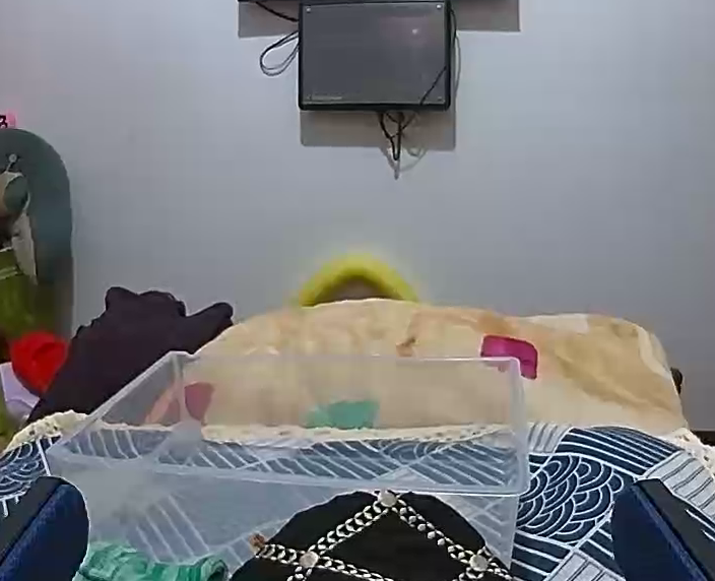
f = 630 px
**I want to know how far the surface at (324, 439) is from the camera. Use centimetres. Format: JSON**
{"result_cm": 46.1}

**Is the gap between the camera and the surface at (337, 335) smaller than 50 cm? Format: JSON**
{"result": false}

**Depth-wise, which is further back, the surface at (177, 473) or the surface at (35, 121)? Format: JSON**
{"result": "surface at (35, 121)"}

